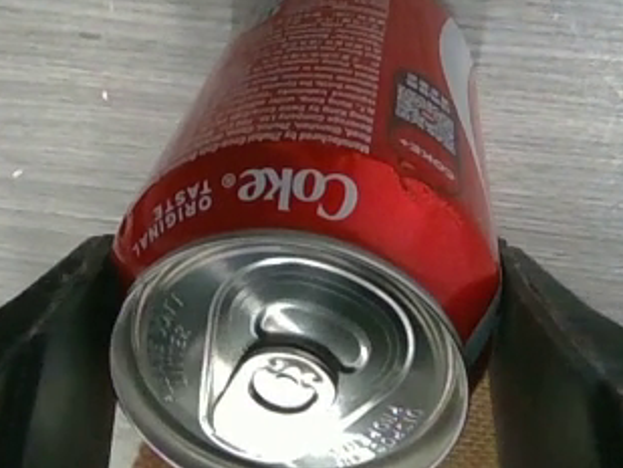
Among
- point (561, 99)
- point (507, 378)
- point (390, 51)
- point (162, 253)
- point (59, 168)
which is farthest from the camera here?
point (59, 168)

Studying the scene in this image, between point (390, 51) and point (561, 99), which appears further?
point (561, 99)

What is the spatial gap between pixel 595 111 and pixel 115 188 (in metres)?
0.14

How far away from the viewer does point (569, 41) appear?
0.20 meters

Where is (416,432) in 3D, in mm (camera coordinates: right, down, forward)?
(16, 29, 121)

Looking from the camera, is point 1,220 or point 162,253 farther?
point 1,220

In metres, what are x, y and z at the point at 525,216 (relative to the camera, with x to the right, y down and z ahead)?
(0.062, -0.005, 0.230)

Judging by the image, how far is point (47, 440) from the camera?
0.263ft

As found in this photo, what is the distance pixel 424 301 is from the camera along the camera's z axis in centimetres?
10.8

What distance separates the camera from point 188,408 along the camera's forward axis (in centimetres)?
12.1

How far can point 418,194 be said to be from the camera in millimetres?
113

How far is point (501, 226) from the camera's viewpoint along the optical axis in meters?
0.23

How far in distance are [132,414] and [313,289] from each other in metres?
0.03

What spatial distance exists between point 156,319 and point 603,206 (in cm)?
15.6

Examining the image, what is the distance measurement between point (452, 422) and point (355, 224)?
34 millimetres

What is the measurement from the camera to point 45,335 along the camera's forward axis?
0.323 ft

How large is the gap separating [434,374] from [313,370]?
1.7 cm

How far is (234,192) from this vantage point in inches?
4.37

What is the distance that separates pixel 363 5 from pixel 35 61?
106mm

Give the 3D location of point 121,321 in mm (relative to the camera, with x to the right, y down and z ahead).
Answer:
(-25, 11, 106)

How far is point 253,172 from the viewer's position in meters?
0.11

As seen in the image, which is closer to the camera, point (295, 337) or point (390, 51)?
point (295, 337)

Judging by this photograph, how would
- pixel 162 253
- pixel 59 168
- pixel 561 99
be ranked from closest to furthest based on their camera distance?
pixel 162 253
pixel 561 99
pixel 59 168
